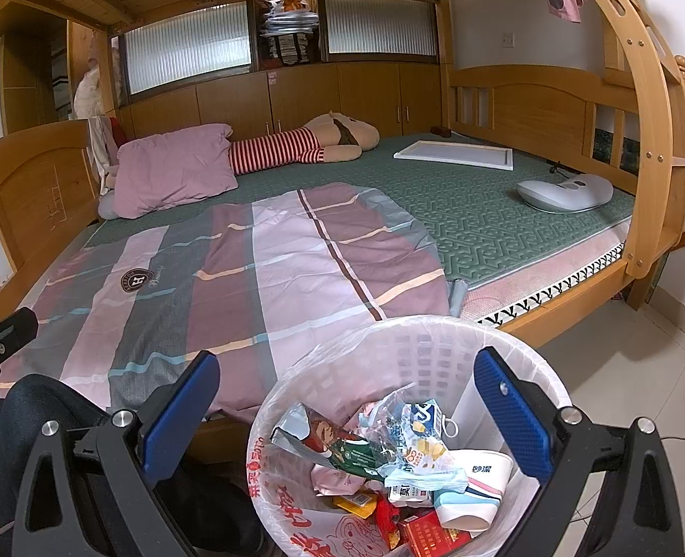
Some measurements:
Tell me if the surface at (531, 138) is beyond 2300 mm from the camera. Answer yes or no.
no
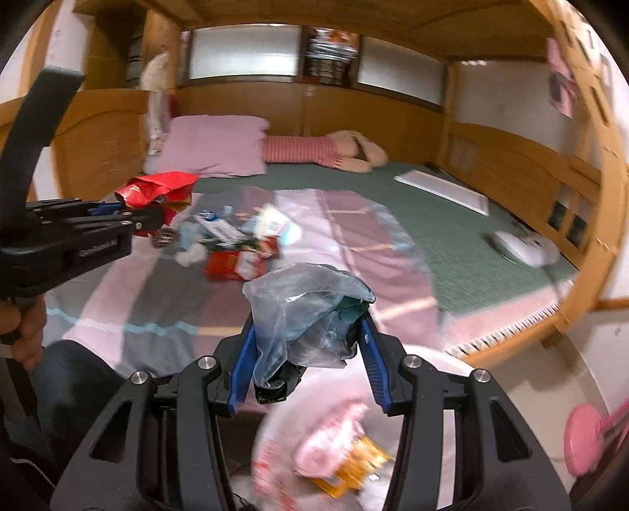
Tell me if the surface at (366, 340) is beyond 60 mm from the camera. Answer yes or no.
yes
